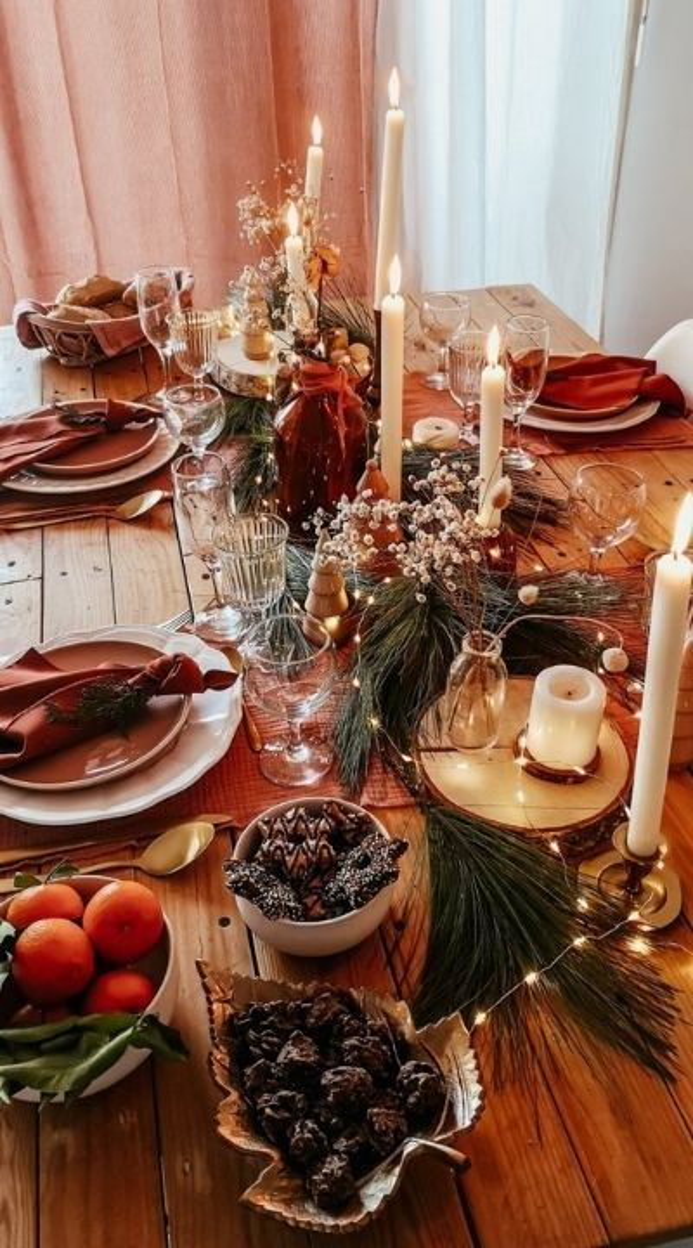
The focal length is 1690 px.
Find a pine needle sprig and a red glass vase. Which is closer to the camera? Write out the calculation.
Pine needle sprig: at (525, 936), depth ≈ 130.0 cm
Red glass vase: at (317, 442), depth ≈ 172.2 cm
Compare the depths: 130.0 < 172.2
Closer: pine needle sprig
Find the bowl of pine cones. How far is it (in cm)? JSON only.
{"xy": [314, 876], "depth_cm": 129.7}
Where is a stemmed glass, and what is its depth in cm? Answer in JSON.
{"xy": [200, 529], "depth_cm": 170.3}
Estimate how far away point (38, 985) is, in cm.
121.2
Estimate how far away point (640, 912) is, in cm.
132.1
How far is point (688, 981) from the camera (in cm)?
128.1
